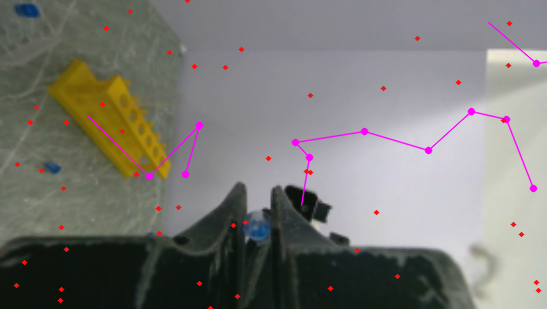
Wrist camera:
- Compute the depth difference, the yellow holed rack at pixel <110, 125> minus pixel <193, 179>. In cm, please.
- Depth difference is -30.8 cm.
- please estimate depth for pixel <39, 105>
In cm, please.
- 38.7 cm or so.
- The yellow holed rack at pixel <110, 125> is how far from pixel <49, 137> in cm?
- Roughly 11.1 cm in a straight line.
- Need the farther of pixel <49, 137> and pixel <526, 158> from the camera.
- It's pixel <526, 158>.
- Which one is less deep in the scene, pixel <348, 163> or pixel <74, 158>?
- Pixel <74, 158>, it seems.
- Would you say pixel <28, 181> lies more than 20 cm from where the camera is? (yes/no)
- yes
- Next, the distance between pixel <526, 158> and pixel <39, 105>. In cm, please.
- About 110.1 cm apart.
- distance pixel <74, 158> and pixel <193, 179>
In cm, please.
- Around 38.2 cm, point to point.
